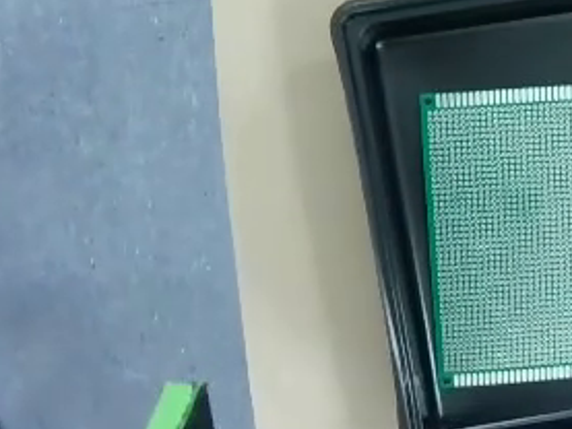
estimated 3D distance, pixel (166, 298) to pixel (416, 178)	1.0 m.
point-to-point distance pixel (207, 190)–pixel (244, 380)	0.3 m.
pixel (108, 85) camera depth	1.2 m.
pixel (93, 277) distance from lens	1.3 m.
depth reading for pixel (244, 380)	1.3 m.
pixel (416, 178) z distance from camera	0.3 m.
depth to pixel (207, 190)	1.2 m.
